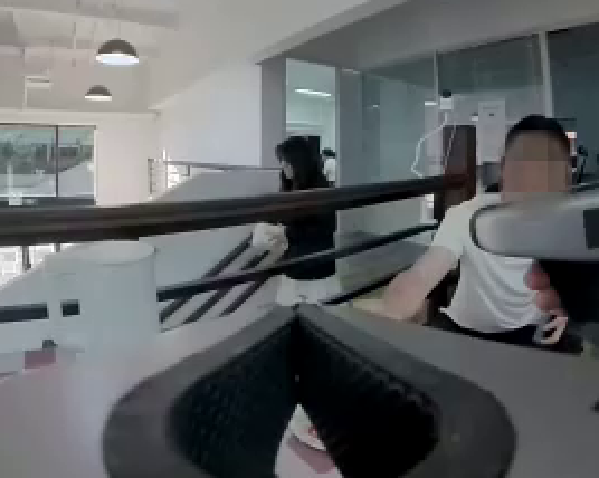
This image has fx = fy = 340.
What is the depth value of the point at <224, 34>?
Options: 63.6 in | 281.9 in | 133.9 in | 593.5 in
133.9 in

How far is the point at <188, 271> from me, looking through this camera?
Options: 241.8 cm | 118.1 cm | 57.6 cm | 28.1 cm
241.8 cm

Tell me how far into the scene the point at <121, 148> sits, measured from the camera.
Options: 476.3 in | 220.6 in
220.6 in

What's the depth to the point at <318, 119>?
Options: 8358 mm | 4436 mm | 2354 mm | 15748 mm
4436 mm

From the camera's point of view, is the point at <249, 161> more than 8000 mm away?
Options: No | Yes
No

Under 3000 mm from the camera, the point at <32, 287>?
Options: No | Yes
Yes

